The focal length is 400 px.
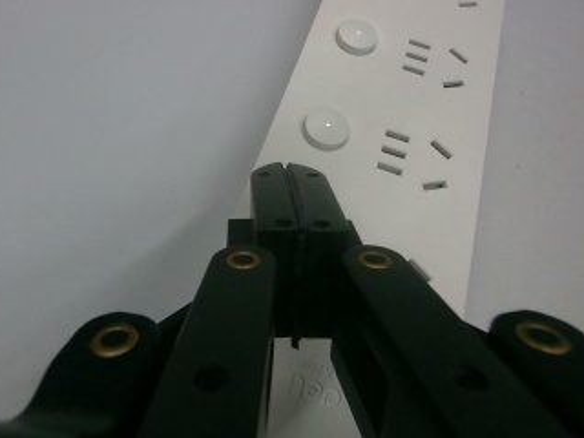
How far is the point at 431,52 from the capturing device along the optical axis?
0.493ft

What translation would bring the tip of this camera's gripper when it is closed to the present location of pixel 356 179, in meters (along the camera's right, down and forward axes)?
(0.020, -0.014, 0.013)

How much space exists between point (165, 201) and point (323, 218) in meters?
0.078

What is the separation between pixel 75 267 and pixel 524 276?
0.160m

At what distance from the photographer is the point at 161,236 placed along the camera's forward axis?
0.137 meters

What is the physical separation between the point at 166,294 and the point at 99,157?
6.0 centimetres

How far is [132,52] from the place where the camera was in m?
0.168

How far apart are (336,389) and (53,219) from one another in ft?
0.363

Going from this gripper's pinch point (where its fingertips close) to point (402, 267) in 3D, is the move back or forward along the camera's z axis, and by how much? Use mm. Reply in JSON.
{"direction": "back", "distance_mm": 35}

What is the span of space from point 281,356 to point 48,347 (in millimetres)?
80

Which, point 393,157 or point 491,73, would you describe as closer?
point 393,157

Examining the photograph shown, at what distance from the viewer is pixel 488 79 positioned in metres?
0.149

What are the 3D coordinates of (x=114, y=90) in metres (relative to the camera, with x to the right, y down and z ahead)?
(-0.074, -0.053, 0.158)

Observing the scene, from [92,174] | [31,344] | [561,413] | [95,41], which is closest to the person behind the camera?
[561,413]

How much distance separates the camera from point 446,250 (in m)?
0.120

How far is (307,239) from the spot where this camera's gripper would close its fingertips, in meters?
0.030

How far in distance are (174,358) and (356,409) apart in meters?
0.039

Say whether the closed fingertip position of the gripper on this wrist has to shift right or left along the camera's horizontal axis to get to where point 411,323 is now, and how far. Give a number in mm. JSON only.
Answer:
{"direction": "right", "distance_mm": 19}

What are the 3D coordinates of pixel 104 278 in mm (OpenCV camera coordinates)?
(-63, 20, 128)

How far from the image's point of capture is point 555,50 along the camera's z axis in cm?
20.4

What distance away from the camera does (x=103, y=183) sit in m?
0.141

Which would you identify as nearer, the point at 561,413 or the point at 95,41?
the point at 561,413

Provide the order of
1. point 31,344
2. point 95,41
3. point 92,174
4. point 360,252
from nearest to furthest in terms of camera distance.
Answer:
point 360,252, point 31,344, point 92,174, point 95,41

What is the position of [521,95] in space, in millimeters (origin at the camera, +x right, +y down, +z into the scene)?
(104, -56, 189)

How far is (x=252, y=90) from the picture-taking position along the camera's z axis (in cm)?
16.7

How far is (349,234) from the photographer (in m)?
0.089
